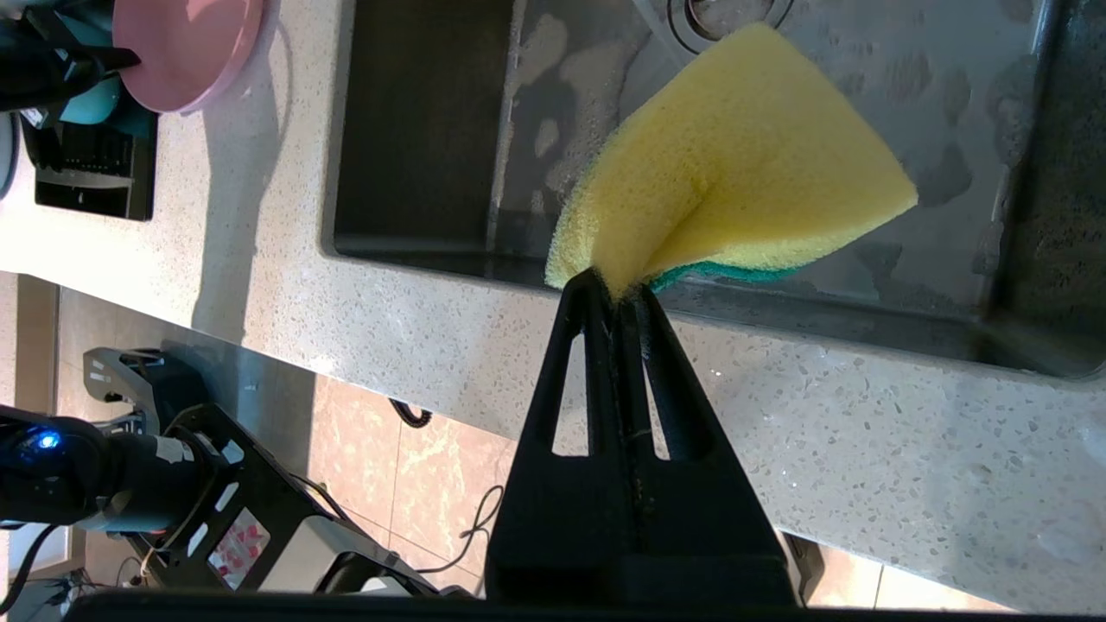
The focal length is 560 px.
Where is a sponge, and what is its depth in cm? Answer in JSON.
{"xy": [743, 175], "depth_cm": 12.7}
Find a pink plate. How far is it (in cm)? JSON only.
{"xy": [190, 37], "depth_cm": 55.6}
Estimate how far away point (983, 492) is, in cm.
24.7
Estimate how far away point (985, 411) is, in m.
0.25
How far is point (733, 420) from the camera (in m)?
0.30
